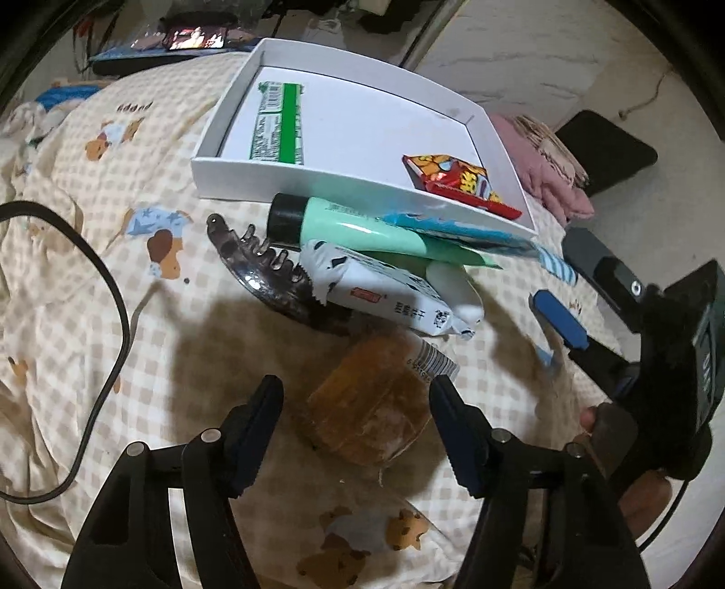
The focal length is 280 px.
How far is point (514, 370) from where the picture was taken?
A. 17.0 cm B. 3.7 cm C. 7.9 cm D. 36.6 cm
A
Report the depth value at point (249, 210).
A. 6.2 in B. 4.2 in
A
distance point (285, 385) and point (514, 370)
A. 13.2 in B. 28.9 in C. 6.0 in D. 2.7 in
C
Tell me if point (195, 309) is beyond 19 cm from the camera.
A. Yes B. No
B
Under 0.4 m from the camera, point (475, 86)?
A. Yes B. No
B
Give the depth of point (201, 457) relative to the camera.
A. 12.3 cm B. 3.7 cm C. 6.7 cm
C
